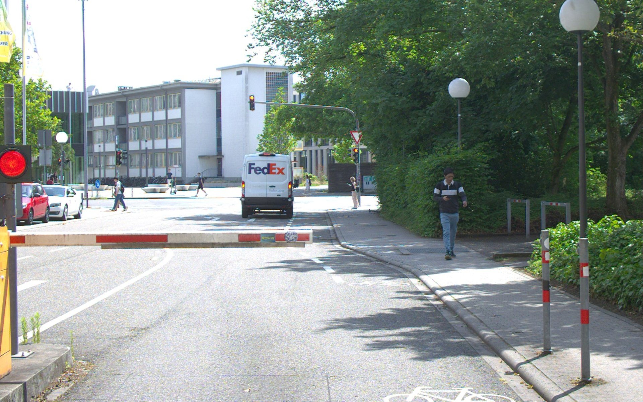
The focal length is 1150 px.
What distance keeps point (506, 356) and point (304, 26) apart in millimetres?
43418

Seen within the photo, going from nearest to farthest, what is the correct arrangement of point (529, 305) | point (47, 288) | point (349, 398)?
point (349, 398), point (529, 305), point (47, 288)

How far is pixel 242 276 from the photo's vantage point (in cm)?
1816

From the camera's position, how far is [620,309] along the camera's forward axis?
12623mm

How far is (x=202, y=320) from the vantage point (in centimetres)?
1267

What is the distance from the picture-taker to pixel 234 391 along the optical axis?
27.5 feet

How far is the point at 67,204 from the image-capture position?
146ft

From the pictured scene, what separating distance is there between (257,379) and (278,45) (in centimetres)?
4069

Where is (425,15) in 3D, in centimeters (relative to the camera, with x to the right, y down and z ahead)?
(309, -523, 3338)

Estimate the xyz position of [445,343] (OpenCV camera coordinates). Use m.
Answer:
(1.20, 1.38, 10.85)

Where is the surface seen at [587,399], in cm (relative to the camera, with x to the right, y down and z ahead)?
(184, 137, 786)

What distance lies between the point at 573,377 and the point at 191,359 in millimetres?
3220

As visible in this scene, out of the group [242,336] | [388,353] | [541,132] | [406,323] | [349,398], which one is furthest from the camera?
[541,132]

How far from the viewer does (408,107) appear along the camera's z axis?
33.5 meters

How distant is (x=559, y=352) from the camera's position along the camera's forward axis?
9752 mm

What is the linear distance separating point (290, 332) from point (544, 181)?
81.3 feet

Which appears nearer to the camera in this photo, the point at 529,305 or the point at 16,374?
the point at 16,374

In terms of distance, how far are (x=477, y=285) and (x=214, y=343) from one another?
6.06m

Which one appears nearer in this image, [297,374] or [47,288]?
[297,374]

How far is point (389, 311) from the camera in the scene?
13.5m

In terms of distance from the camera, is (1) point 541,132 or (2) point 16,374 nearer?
(2) point 16,374

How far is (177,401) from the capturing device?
26.0 feet

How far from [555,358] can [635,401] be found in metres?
1.78
